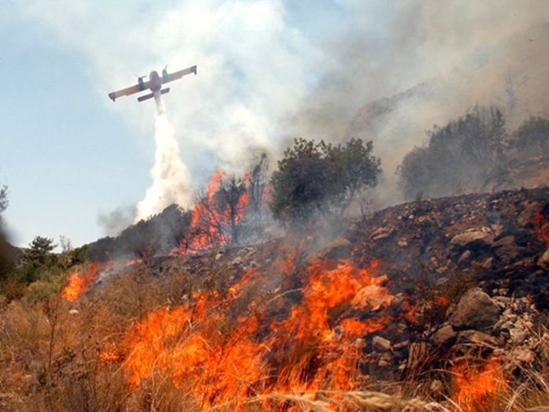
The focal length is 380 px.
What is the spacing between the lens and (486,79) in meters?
61.4

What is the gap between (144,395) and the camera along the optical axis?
3.00 meters

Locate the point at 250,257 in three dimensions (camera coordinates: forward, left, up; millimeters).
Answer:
(19360, 1207, -2629)

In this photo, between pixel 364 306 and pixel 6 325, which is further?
pixel 364 306

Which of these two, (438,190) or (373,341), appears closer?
(373,341)

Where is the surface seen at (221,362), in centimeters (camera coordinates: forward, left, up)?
(392, 53, -160)

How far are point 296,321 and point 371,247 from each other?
673cm

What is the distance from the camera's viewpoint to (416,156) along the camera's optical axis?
4090cm

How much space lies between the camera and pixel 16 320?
6.97 metres

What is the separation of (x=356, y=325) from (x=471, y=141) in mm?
32242

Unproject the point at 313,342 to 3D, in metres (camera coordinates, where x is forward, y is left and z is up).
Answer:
(6.84, -0.70, -2.46)

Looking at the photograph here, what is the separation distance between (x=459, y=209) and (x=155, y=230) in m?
28.1

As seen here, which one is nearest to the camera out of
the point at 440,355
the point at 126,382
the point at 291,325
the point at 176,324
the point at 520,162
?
the point at 126,382

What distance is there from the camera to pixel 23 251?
15552 millimetres

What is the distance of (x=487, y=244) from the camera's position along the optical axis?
10.5 metres

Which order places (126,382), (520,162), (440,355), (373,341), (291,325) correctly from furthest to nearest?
(520,162)
(291,325)
(373,341)
(440,355)
(126,382)

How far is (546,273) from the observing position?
757 cm

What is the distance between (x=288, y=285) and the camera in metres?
12.0

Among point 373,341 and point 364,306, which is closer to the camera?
point 373,341

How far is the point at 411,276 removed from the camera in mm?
10318

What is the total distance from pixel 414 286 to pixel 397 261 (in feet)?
10.3

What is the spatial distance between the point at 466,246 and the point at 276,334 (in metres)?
6.71

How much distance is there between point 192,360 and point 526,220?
36.4ft
